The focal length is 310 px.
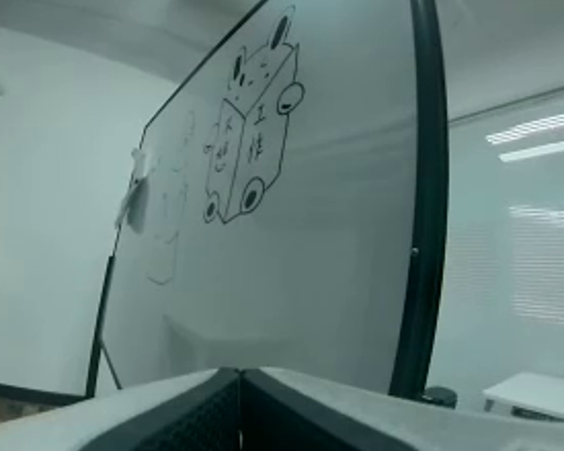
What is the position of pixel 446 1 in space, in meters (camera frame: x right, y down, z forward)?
(1.373, -1.781, 2.065)

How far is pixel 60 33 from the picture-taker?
1.843 m

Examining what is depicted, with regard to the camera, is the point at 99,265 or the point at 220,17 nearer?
the point at 99,265

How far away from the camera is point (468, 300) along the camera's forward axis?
5.760 ft

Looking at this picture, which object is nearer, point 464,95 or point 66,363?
point 66,363

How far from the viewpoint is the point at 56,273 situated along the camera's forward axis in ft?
5.670

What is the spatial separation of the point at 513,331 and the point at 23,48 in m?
3.676

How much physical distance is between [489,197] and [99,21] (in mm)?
3194

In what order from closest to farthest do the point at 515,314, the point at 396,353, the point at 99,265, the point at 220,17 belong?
the point at 396,353 < the point at 515,314 < the point at 99,265 < the point at 220,17

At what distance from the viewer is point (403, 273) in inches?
8.45

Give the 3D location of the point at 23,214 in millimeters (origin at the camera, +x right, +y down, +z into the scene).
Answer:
(-1695, -71, 1625)

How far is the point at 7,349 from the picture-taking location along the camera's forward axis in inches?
59.35

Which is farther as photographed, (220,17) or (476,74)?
(220,17)

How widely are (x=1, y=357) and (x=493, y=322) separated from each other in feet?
10.146

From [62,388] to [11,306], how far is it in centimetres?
68.3

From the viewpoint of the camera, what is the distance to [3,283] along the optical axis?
152.7cm

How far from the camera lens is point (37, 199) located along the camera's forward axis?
1.681 metres

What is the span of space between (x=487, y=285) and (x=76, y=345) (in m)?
2.656

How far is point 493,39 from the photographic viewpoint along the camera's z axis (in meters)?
1.883

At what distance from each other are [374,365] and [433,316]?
5.7cm

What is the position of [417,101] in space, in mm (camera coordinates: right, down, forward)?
(108, -97, 229)

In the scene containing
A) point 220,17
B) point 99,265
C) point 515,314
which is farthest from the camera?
point 220,17

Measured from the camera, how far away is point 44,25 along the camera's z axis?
176.2cm
